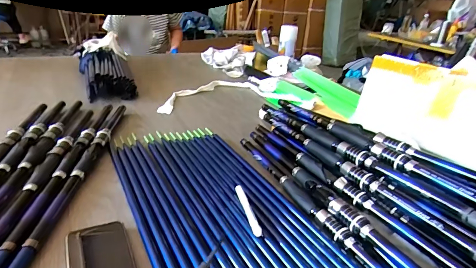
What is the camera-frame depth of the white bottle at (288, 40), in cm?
132.2
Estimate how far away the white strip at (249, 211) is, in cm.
53.3
